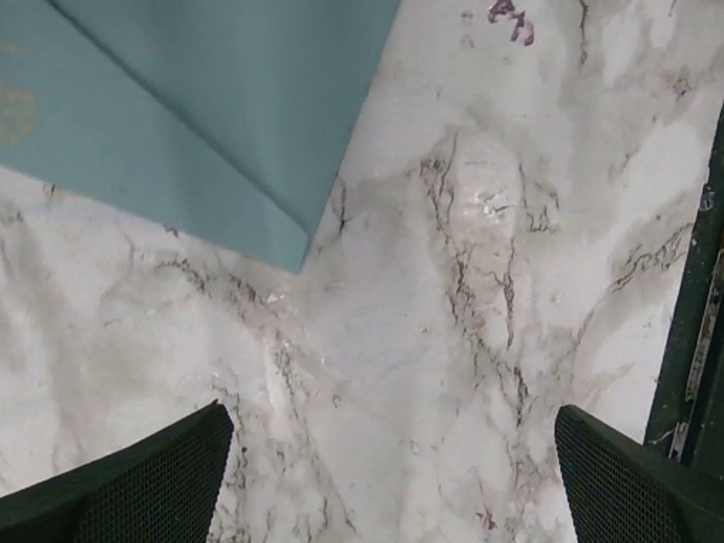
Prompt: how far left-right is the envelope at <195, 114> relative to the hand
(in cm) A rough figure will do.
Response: 7 cm left

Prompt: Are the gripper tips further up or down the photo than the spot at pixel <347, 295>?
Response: down

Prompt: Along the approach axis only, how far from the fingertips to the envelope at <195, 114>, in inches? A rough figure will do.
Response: about 4 in

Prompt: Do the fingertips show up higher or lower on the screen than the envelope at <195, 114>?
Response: lower

